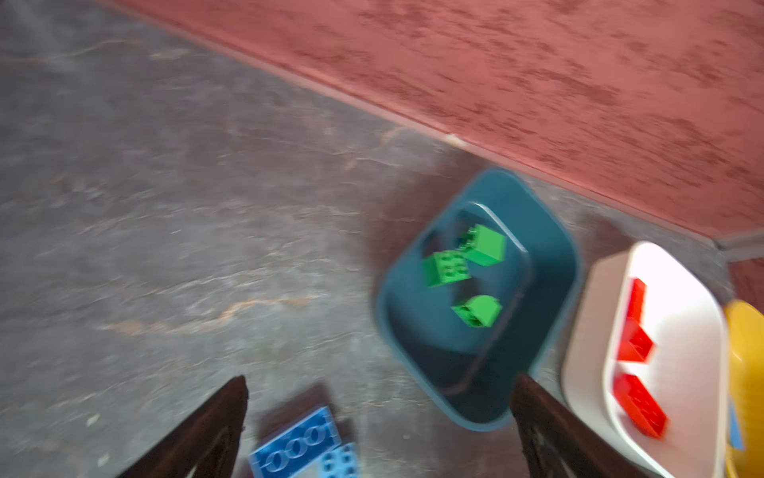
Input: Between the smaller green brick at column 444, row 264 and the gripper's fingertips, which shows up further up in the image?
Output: the smaller green brick at column 444, row 264
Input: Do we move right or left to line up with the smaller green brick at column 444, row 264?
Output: right
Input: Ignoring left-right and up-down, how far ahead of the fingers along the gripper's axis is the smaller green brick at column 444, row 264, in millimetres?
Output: 183
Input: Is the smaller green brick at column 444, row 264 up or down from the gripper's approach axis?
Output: down
